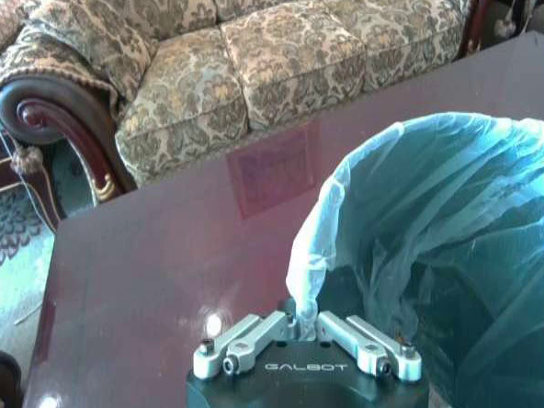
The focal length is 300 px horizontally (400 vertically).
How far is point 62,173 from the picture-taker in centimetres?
176.6

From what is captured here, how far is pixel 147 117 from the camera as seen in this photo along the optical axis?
1202 millimetres

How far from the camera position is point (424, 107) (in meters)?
0.91

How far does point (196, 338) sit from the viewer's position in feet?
1.96

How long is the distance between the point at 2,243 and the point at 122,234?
1.25 metres

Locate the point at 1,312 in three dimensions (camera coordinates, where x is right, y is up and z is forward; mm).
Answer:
(-1189, -360, 1344)

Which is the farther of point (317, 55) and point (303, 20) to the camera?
point (303, 20)

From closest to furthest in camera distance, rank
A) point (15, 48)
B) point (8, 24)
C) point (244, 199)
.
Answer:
point (244, 199) → point (15, 48) → point (8, 24)

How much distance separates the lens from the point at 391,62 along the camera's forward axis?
4.421ft

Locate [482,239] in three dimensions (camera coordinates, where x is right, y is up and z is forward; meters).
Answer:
(0.189, -0.024, 0.260)

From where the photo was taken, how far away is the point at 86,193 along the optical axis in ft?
5.54

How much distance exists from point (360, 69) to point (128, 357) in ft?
3.94

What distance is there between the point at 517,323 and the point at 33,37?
59.28 inches

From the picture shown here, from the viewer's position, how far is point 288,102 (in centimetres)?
129.2

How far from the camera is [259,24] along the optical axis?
59.39 inches

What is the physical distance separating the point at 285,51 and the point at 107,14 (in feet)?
2.48

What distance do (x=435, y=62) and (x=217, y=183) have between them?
46.18 inches

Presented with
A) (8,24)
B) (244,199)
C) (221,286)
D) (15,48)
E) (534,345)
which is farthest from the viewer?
(8,24)

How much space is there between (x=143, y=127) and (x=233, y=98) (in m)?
0.36

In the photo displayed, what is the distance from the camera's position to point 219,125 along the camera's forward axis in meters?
1.26

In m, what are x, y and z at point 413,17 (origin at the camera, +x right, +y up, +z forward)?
(0.656, 0.646, 1.366)

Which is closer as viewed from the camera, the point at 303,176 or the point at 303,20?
the point at 303,176

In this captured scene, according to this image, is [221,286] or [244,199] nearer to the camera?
[221,286]
